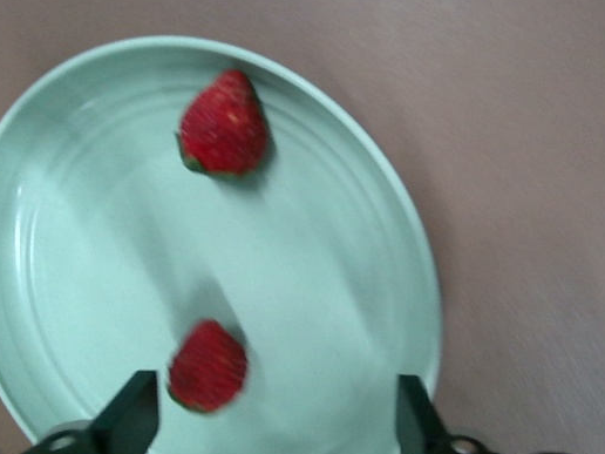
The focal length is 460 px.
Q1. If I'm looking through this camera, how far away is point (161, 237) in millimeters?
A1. 193 mm

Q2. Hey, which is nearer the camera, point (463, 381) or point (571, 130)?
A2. point (571, 130)

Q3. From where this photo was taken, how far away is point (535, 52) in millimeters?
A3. 150 mm

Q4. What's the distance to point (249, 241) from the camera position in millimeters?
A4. 183 mm

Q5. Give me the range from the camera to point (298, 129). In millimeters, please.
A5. 166 mm

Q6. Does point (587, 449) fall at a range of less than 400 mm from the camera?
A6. yes

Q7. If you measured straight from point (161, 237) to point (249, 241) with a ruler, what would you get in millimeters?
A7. 39 mm

